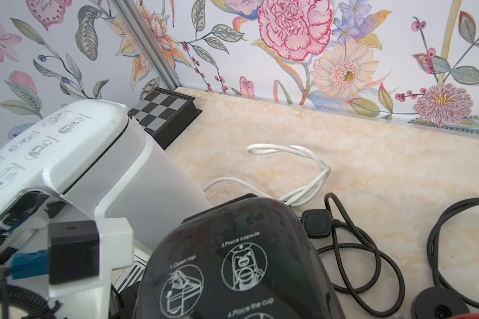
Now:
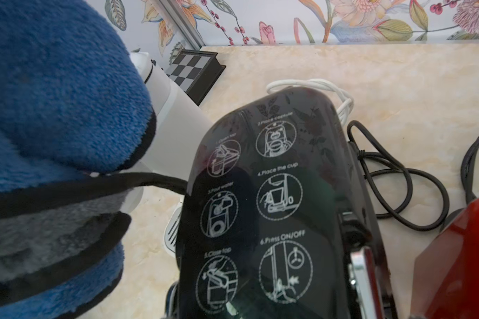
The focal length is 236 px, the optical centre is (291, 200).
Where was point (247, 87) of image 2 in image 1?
[223, 136]
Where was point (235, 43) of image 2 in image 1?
[214, 90]
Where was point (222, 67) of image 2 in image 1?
[198, 111]
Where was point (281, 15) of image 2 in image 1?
[262, 74]
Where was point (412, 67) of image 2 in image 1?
[380, 142]
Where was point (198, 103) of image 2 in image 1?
[167, 145]
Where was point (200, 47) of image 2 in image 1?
[176, 87]
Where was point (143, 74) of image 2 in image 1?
[117, 130]
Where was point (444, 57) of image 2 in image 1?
[407, 138]
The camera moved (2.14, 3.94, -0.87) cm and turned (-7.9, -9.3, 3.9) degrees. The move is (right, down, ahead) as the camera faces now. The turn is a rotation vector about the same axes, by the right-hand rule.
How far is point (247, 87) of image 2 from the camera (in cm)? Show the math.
Match in image 1: (223, 136)
Lens distortion: small, but non-square pixels can throw off triangulation
Depth by eye ≈ 54.4 cm
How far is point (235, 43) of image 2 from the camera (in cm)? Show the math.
Match in image 1: (214, 90)
Lens distortion: small, but non-square pixels can throw off triangulation
Depth by eye ≈ 65.8 cm
